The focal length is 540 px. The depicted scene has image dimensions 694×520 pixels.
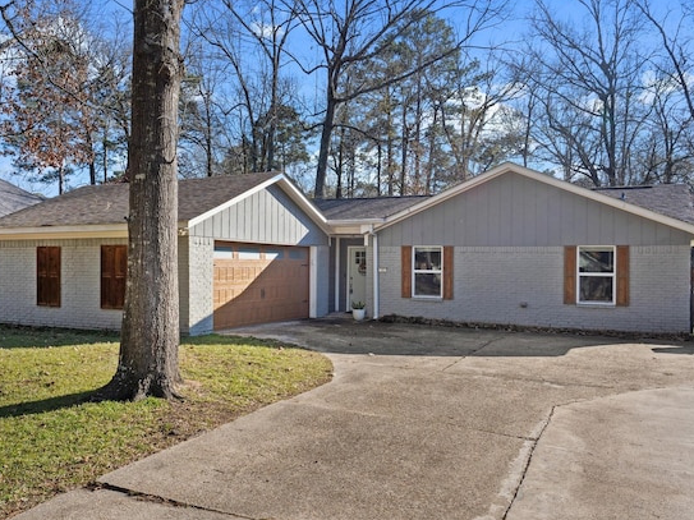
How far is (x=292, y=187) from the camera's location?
13.9 meters

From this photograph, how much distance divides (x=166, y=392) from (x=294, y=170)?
25273 mm

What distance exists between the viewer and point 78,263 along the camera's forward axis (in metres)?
12.3

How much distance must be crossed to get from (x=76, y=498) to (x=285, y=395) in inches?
123

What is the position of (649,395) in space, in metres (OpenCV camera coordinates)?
(3.78, 1.70, 6.91)

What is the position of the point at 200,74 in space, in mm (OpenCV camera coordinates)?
(-6609, -8318, 24347)

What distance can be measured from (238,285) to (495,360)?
628cm

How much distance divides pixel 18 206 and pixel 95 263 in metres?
15.8

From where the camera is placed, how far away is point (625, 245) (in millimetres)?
12476

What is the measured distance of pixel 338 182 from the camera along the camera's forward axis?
3132 centimetres

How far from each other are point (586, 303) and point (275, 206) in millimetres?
7791

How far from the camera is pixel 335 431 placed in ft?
17.0

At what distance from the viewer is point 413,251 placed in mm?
14775

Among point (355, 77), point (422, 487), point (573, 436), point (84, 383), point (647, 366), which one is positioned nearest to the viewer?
point (422, 487)

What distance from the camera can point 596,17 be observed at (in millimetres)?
25707

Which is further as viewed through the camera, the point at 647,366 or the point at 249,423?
the point at 647,366

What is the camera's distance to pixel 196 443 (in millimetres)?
4753

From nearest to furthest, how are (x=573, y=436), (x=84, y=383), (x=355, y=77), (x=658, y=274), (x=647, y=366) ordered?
(x=573, y=436) → (x=84, y=383) → (x=647, y=366) → (x=658, y=274) → (x=355, y=77)

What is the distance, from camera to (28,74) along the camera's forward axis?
13.1m

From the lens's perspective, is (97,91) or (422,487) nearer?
(422,487)

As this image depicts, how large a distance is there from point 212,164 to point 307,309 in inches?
621

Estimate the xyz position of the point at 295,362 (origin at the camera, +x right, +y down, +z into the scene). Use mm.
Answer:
(-801, 1596, 8472)

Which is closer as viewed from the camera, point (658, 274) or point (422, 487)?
point (422, 487)
